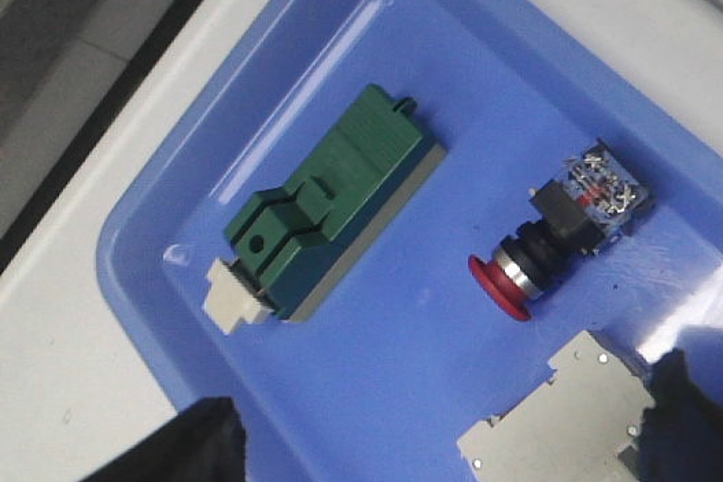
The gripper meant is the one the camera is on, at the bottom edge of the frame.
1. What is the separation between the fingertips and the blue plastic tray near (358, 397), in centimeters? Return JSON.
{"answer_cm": 22}
